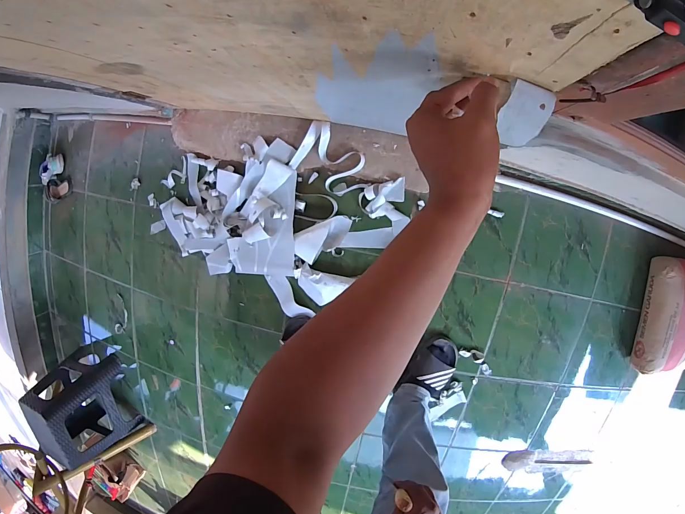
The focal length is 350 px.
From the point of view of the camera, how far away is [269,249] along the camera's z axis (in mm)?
940

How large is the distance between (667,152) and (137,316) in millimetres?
1513

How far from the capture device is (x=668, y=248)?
773mm

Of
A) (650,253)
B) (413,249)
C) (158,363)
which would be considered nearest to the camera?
(413,249)

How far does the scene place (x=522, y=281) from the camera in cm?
88.9

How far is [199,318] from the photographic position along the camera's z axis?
107.9 centimetres

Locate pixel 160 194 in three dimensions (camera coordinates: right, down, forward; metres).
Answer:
(-0.596, -0.201, 1.007)

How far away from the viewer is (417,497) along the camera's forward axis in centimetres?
47.8

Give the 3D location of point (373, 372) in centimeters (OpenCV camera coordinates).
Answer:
(2.2, 8.9, 25.6)

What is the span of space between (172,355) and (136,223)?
48.7 centimetres

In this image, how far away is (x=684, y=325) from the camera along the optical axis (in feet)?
2.23

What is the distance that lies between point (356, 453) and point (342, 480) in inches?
6.56

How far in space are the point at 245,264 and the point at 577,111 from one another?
0.88 meters

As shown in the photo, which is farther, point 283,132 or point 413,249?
point 283,132

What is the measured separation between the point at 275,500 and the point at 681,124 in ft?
4.46

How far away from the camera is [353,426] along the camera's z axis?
25.7cm

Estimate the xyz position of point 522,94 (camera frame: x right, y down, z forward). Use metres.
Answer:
(0.165, -0.155, 0.268)

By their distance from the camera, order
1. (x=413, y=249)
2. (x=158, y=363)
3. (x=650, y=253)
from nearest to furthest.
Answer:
(x=413, y=249) < (x=650, y=253) < (x=158, y=363)

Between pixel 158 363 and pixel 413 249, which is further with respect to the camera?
pixel 158 363

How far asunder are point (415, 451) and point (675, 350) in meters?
0.91

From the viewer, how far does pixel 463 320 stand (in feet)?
3.07

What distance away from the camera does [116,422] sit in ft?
3.60
